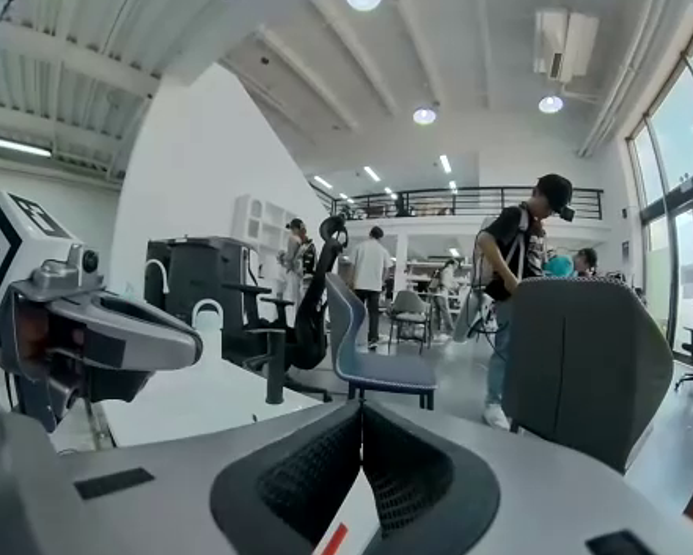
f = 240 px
1. I'd like to know which is nearer the camera: the surface at (492,154) or the surface at (575,290).
the surface at (575,290)
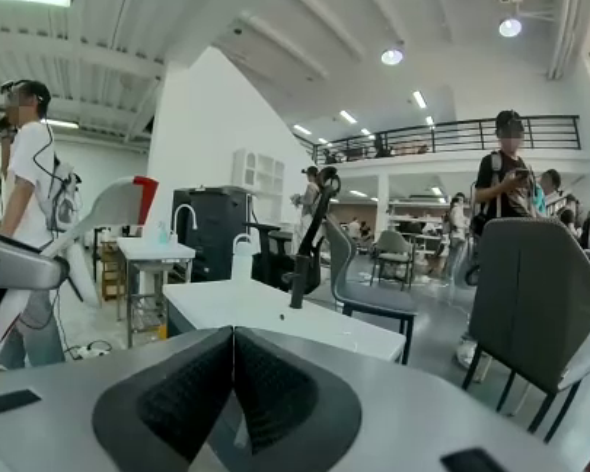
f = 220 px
2. I'd like to know which is nearer the camera: the surface at (398,351) or the surface at (114,287).
the surface at (398,351)
